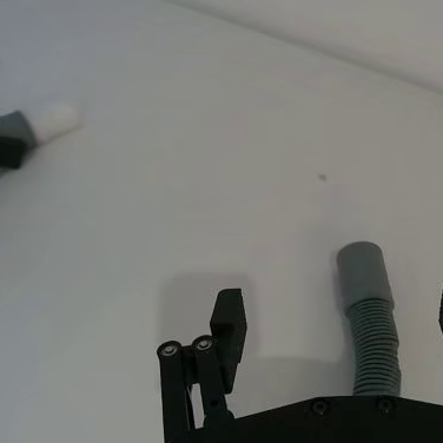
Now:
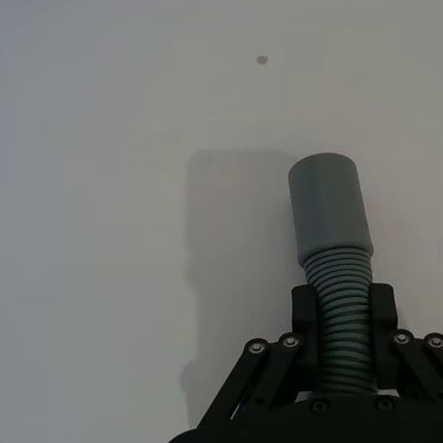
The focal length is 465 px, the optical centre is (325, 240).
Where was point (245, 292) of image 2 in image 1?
[313, 330]
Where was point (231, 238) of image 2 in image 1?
[304, 293]
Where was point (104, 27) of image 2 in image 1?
[220, 146]
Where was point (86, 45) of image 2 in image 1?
[208, 156]
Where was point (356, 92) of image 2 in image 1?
[390, 207]
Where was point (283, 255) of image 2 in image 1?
[339, 308]
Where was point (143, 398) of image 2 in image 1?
[243, 390]
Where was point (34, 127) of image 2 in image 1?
[172, 206]
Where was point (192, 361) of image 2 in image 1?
[277, 370]
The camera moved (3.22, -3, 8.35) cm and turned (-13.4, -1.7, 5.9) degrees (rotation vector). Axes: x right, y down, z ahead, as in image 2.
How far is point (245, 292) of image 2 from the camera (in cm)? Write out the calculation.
Same point in image 1: (313, 330)
Lens distortion: small
Without the rotation = (313, 330) rotated by (13.4, 1.7, -5.9) degrees = (331, 220)
Shift in x = 331 - 245 = 86 px
Pixels from centre = 331 - 325 = 6 px
Depth = (focal length * move right - pixels from centre * move ahead) / shift = (465 * 3.22 - 6 * 8.35) / 86 = (1497.3 - 50.1) / 86 = 1447.2 / 86 = 16.8 cm
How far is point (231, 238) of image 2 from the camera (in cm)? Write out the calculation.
Same point in image 1: (304, 293)
Lens distortion: small
Without the rotation = (304, 293) rotated by (13.4, 1.7, -5.9) degrees = (318, 185)
Shift in x = 318 - 231 = 87 px
Pixels from centre = 318 - 325 = -7 px
Depth = (focal length * move right - pixels from centre * move ahead) / shift = (465 * 3.22 - (-7) * 8.35) / 87 = (1497.3 - (-58.45)) / 87 = 1555.75 / 87 = 17.9 cm
